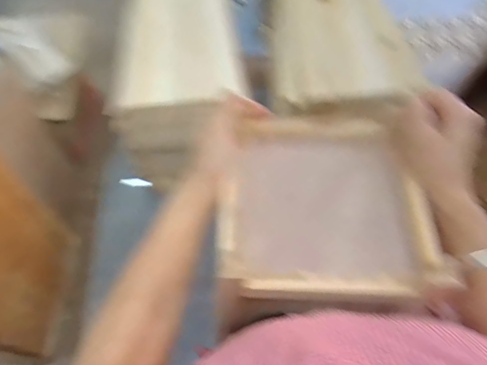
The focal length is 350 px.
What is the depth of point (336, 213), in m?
0.355
